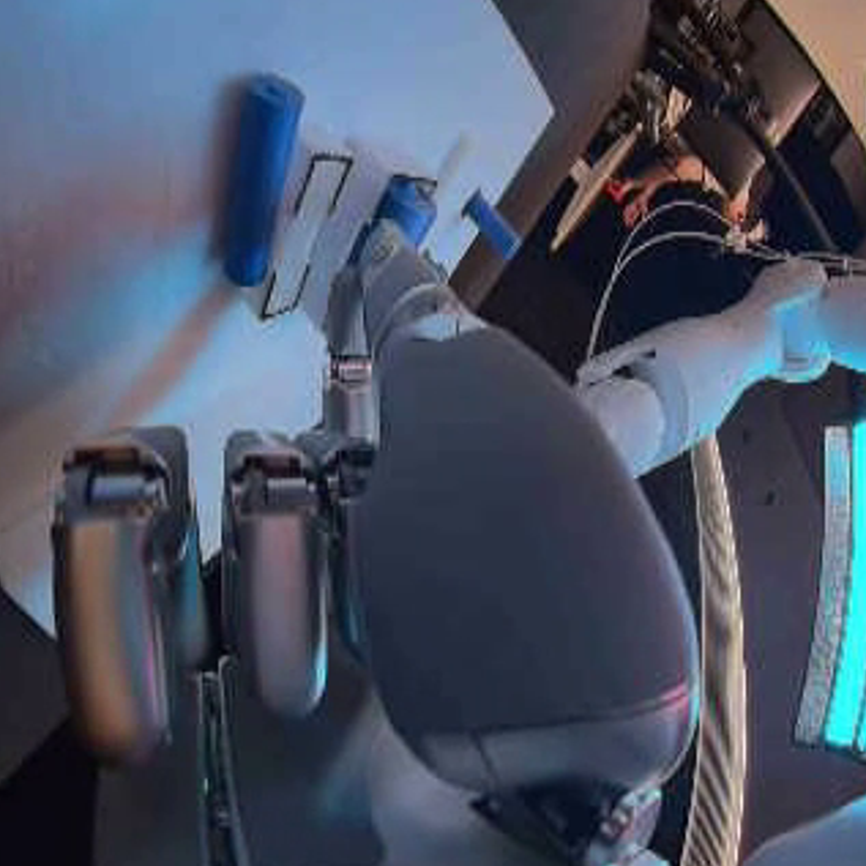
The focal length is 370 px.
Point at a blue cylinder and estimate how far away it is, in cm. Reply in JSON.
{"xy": [271, 107], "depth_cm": 7.4}
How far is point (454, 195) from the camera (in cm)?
22.6
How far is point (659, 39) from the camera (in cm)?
37.2
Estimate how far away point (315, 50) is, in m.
0.085
